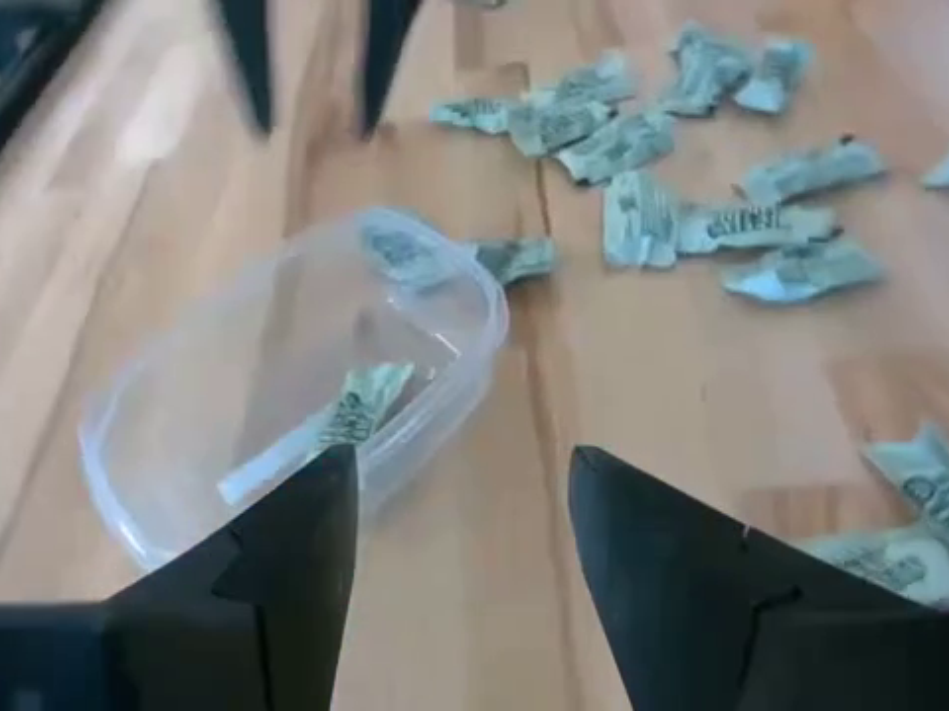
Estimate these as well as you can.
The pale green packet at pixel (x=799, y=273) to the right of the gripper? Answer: yes
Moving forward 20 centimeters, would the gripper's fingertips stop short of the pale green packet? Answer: no
